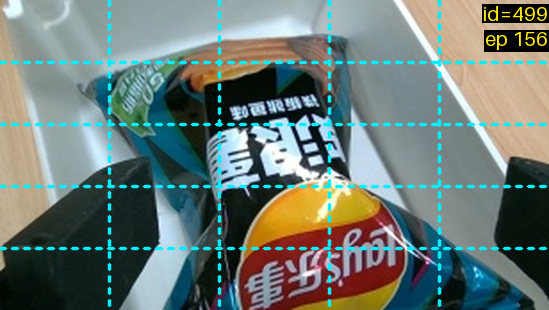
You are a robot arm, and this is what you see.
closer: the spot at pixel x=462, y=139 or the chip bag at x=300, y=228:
the chip bag at x=300, y=228
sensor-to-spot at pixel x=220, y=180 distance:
133 mm
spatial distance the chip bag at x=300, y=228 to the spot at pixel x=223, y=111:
52 mm
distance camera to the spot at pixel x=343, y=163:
139 mm
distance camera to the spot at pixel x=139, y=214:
87 mm
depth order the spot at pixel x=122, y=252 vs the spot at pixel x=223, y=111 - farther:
the spot at pixel x=223, y=111
